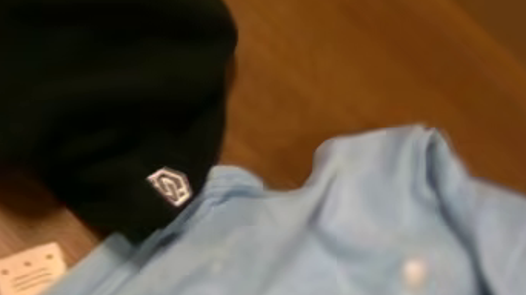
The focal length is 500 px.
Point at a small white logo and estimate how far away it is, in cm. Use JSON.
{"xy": [168, 178], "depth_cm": 22.1}
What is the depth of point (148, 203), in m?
0.210
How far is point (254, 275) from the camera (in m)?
0.233
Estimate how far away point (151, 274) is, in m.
0.216
